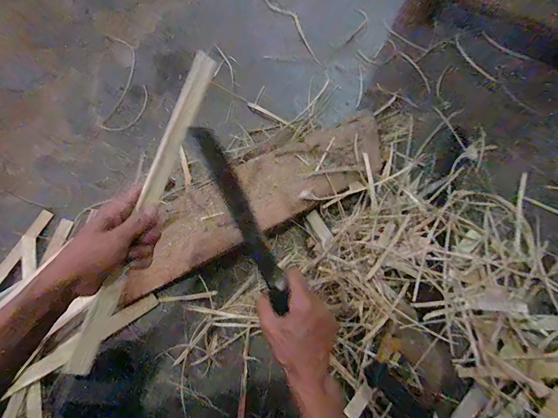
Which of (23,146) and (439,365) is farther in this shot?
(23,146)

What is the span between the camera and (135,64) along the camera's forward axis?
65.4 centimetres

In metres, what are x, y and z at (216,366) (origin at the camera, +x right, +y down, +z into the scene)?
(-0.104, 0.256, 0.507)

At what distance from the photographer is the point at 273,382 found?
20.04 inches

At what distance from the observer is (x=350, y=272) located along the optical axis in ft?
1.742

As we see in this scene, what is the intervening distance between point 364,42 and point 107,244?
0.675 m

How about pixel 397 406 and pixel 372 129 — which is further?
pixel 372 129

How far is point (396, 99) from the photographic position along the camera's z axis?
26.57 inches

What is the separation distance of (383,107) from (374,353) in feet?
1.506

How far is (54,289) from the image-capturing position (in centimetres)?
29.5

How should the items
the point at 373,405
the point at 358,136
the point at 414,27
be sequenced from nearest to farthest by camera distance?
the point at 373,405, the point at 358,136, the point at 414,27

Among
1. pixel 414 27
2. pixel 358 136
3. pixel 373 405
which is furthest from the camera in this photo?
pixel 414 27

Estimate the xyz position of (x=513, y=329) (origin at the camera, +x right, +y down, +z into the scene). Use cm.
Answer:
(36.6, 19.1, 54.3)

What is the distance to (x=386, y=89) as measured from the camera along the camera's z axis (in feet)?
2.242

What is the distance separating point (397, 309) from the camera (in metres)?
0.526

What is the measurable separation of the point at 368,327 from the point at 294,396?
16.0 cm

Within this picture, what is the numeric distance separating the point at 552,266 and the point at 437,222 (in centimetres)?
23.8

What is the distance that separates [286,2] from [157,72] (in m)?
0.341

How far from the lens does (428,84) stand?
0.704 m

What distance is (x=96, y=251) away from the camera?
0.310 m

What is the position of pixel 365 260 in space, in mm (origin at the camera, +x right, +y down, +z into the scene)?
(135, 83, 526)

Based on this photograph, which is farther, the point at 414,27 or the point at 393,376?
the point at 414,27

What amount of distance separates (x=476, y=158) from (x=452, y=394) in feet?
1.323
